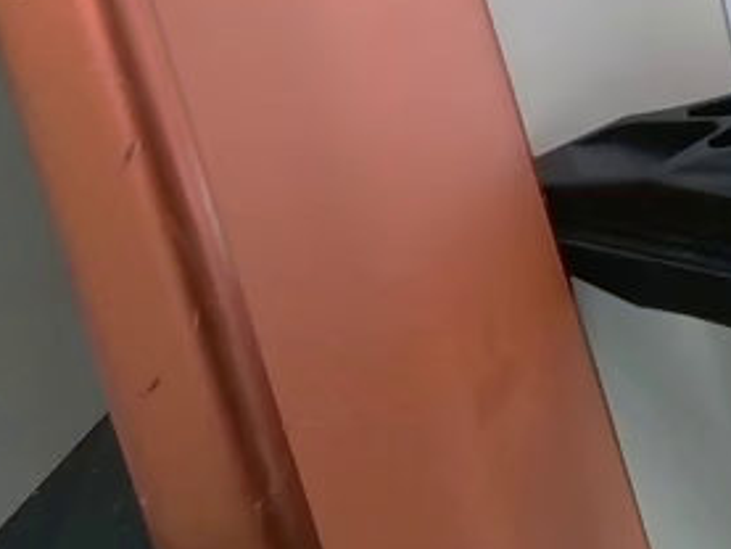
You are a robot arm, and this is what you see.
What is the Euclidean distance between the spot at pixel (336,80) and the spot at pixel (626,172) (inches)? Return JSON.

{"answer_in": 2.2}

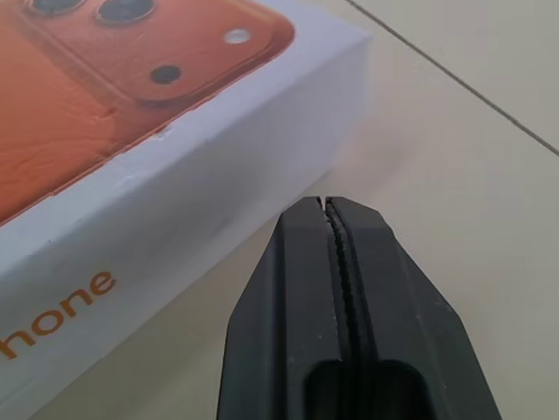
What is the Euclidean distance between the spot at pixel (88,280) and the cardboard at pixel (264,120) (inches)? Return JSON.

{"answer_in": 1.9}

